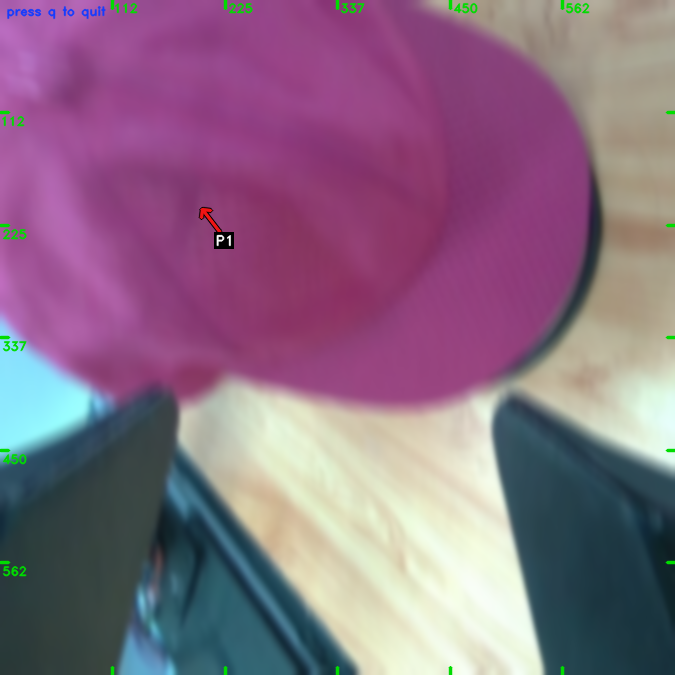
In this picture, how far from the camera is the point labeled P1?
6.8 inches.

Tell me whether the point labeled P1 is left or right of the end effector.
Left, as far as I can tell.

